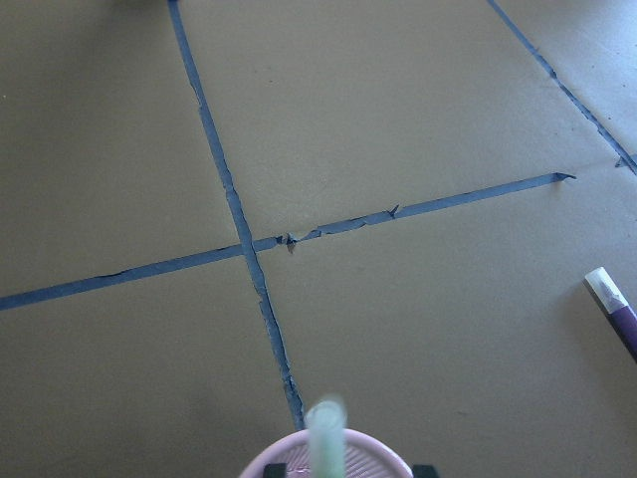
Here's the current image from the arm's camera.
> Not the pixel distance, the real one: how far is pixel (x=556, y=158) from pixel (x=228, y=172) in cm?
Approx. 32.1 cm
> Tell me how much more distant pixel (x=556, y=158) is than pixel (x=416, y=411). (Unit: cm)
Approx. 14.7 cm
> How far into the scene is pixel (x=502, y=30), counting from the camera in cm?
Approx. 57.0 cm
> Give the range difference of pixel (x=538, y=139) relative to pixel (x=129, y=154). (Unit: cm)
Approx. 7.0 cm
> So how far away from us is pixel (x=228, y=172) in this picture in cm?
Approx. 40.3 cm
